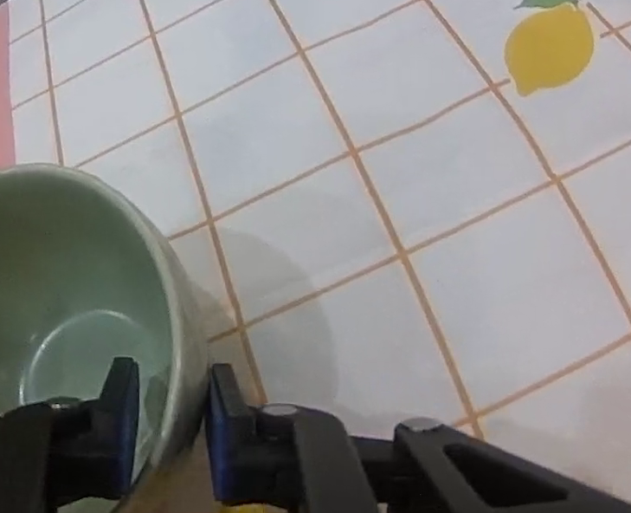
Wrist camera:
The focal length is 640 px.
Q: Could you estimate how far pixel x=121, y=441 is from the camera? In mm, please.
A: 93 millimeters
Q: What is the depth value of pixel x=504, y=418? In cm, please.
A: 15.7 centimeters
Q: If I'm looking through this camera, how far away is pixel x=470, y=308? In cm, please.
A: 17.1 centimeters
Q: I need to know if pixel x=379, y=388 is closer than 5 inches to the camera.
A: no
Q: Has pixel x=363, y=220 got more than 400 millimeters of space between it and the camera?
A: no
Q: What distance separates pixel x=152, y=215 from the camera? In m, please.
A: 0.210 meters
